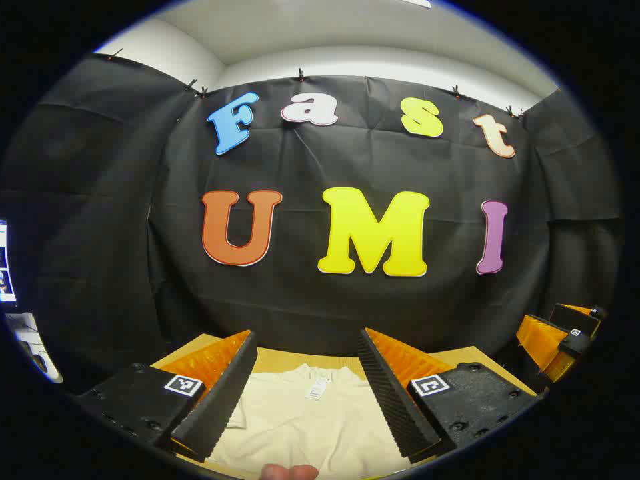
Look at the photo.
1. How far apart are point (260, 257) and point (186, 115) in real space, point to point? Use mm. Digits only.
863
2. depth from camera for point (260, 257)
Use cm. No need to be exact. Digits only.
67
